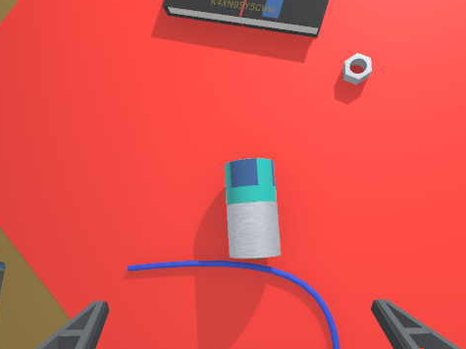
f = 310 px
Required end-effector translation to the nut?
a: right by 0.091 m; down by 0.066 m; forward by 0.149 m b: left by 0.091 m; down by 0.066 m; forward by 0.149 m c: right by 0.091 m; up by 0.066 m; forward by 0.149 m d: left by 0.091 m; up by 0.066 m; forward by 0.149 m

c

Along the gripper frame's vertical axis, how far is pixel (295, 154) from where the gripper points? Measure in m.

up by 0.007 m

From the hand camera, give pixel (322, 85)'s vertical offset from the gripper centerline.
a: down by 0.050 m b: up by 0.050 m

b

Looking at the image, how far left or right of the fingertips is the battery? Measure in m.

right by 0.014 m

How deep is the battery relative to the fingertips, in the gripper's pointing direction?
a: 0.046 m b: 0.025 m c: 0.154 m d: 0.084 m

d

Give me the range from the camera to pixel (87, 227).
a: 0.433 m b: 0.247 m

b

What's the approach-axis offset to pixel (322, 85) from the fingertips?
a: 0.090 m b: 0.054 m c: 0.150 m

c

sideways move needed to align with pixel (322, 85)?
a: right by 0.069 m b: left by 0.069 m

a

